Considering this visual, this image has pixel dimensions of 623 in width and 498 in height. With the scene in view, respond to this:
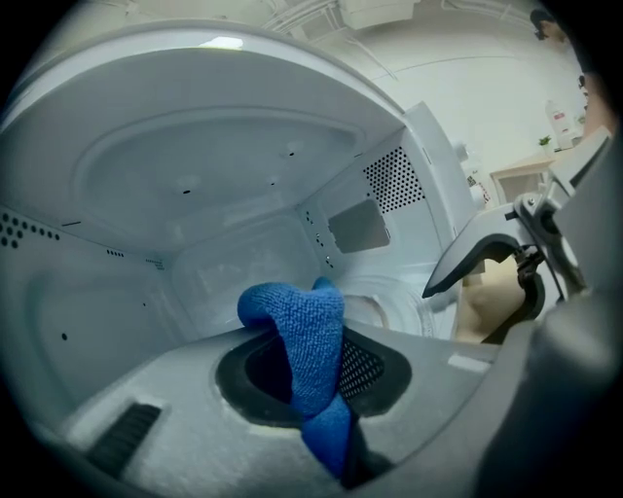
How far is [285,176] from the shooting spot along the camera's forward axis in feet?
0.619

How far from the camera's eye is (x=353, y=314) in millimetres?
167

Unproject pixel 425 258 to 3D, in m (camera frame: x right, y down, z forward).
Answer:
(0.144, 0.015, 0.157)

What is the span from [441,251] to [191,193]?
0.281 m

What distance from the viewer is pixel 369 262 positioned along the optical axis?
0.229 meters

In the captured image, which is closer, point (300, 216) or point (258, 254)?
point (258, 254)

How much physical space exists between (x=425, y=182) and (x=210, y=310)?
0.356 m

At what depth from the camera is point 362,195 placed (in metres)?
0.194

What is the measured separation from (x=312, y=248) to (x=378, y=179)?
20.6 cm

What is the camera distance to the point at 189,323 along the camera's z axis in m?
0.178

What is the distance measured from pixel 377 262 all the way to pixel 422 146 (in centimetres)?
17.5

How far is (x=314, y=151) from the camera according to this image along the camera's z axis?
147mm

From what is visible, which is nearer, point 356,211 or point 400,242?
point 400,242

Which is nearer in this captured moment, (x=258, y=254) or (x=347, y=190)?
(x=347, y=190)

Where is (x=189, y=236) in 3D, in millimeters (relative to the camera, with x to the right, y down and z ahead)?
(-180, -14, 181)

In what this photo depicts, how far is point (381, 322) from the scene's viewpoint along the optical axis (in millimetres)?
133

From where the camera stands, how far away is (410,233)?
0.163 m

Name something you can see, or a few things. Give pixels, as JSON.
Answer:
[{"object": "cloth", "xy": [298, 331]}]
